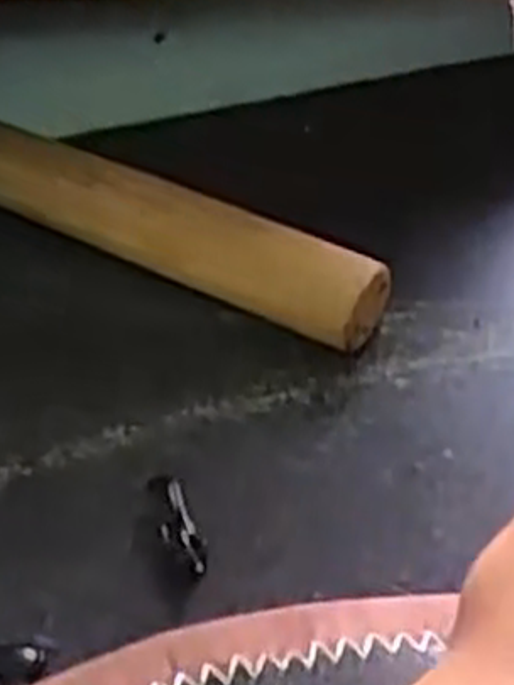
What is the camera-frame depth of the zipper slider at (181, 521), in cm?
31.2
